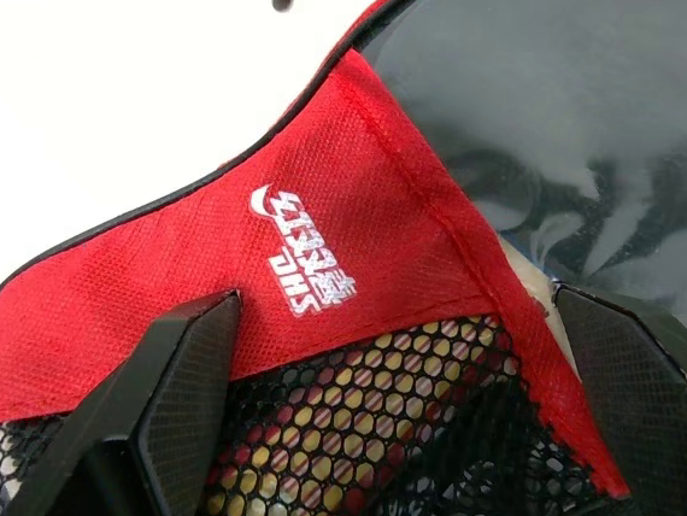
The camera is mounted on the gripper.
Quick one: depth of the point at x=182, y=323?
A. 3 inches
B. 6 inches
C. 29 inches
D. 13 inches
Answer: A
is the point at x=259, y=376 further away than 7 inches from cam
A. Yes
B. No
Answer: B
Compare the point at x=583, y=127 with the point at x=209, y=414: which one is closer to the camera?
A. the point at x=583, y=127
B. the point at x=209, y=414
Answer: B
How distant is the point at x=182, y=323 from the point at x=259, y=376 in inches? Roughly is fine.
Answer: 1 inch
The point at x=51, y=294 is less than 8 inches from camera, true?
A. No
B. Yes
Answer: B
